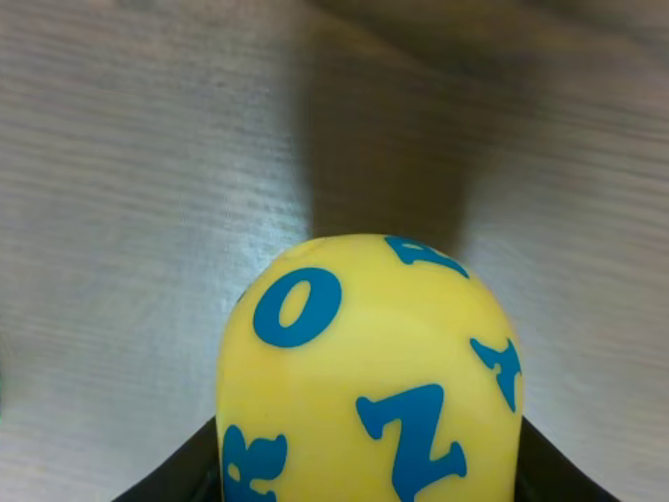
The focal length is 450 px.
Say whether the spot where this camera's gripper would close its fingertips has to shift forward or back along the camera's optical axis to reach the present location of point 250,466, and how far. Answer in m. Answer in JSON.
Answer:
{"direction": "back", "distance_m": 0.032}

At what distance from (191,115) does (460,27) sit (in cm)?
7.4

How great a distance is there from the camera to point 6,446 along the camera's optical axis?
6.91 inches

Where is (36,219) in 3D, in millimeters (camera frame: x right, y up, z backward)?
(-90, 9, -141)

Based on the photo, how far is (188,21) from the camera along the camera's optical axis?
0.117 meters

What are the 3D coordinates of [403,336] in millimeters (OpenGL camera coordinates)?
(9, -11, -60)

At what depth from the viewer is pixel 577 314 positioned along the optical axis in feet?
0.443

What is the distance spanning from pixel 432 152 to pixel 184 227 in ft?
0.248

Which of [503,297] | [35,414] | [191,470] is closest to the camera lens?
[191,470]

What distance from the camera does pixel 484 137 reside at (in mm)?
120

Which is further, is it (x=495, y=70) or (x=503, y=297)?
(x=503, y=297)

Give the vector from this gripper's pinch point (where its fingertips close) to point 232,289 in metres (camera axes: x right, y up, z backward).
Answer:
(-0.037, 0.022, -0.048)

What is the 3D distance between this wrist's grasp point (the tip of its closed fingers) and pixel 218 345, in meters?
0.070

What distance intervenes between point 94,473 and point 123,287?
83 mm

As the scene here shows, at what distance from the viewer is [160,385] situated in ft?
0.521

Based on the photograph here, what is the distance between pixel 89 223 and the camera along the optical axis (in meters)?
0.140

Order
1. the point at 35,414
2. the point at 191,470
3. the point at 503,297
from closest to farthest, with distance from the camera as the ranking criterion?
the point at 191,470
the point at 503,297
the point at 35,414

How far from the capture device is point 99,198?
13.7 centimetres

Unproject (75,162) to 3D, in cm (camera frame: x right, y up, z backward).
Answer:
(-7.4, 2.5, -13.4)

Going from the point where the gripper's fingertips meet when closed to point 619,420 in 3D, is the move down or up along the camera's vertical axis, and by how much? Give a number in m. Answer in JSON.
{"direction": "down", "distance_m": 0.024}

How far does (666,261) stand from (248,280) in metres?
0.125

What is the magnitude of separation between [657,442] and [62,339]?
206 millimetres

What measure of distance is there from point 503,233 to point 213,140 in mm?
86

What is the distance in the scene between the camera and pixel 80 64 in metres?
0.124

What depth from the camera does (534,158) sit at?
0.120 meters

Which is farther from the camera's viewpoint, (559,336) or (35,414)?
(35,414)
